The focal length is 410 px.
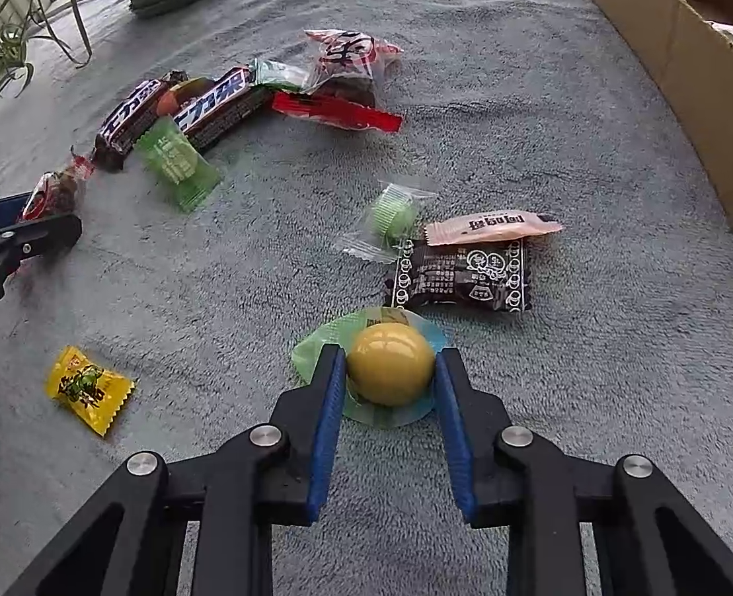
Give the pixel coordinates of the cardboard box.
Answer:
[712, 57]

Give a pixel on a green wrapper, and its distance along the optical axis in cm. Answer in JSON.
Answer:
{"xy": [390, 364], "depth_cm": 11.4}

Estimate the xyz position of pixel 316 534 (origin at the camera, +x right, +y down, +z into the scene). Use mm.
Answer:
(-17, 77, 116)

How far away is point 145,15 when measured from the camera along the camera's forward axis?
296mm

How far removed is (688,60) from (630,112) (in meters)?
0.04

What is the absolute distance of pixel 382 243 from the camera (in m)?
0.15

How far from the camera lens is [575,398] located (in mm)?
119

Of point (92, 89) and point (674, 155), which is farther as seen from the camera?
point (92, 89)

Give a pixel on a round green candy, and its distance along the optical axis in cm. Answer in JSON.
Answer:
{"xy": [392, 215], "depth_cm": 14.5}

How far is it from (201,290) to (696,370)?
0.644 ft

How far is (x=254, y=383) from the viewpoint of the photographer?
0.460ft

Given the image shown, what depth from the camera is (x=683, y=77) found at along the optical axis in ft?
0.44

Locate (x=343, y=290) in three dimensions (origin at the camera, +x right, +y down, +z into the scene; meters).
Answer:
(-0.008, -0.003, 0.149)

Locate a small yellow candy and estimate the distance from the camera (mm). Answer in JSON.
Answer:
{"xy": [88, 391], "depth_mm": 142}

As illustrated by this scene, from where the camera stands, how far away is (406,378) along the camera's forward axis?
0.376 ft

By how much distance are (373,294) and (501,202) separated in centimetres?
6.3

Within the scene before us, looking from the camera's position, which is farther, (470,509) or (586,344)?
(586,344)

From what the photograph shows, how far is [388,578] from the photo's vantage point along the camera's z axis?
0.11 m

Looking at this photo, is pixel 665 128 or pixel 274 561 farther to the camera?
pixel 665 128

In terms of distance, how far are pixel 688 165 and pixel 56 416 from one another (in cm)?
32.5

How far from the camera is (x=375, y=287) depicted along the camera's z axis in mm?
147
